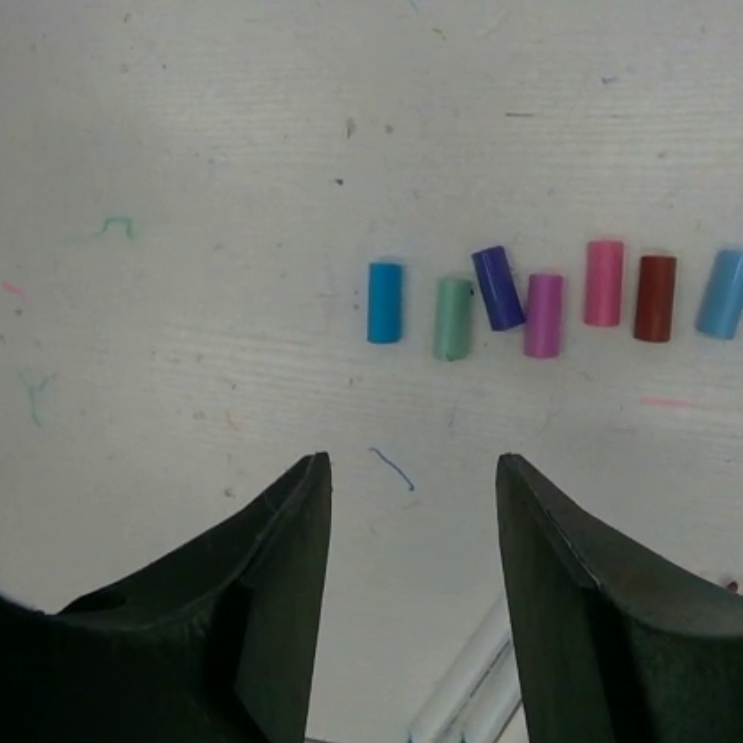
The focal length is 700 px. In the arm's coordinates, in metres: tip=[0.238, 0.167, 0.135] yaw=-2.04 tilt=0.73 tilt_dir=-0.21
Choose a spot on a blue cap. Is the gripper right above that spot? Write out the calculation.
Blue cap: at (722, 303)
Where the gripper would land: (487, 341)
Offset right in the picture ≈ 0.082 m
Offset up in the picture ≈ 0.017 m
Picture right, in the arm's axes = (cos(yaw), sin(yaw)) = (cos(-2.04), sin(-2.04)) = (-0.452, -0.892)
Picture up, in the arm's axes = (-sin(yaw), cos(yaw)) = (0.892, -0.452)
Move = offset right × picture right + offset up × picture up = 0.082 × (-0.452, -0.892) + 0.017 × (0.892, -0.452) = (-0.022, -0.081) m
Goal = tip + move = (0.238, 0.167) + (-0.022, -0.081) = (0.216, 0.086) m
Length of the move = √((-0.022)² + (-0.081)²) = 0.084 m
Lined up (within 0.02 m)? 0.084 ≥ 0.02, so no
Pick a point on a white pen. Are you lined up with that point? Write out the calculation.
White pen: at (489, 640)
Where the gripper would land: (487, 341)
Offset right in the picture ≈ 0.003 m
Offset up in the picture ≈ -0.126 m
Picture right, in the arm's axes = (cos(yaw), sin(yaw)) = (cos(-2.04), sin(-2.04)) = (-0.452, -0.892)
Picture up, in the arm's axes = (-sin(yaw), cos(yaw)) = (0.892, -0.452)
Move = offset right × picture right + offset up × picture up = 0.003 × (-0.452, -0.892) + (-0.126) × (0.892, -0.452) = (-0.114, 0.054) m
Goal = tip + move = (0.238, 0.167) + (-0.114, 0.054) = (0.124, 0.221) m
Length of the move = √((-0.114)² + 0.054²) = 0.126 m
Lined up (within 0.02 m)? 0.126 ≥ 0.02, so no
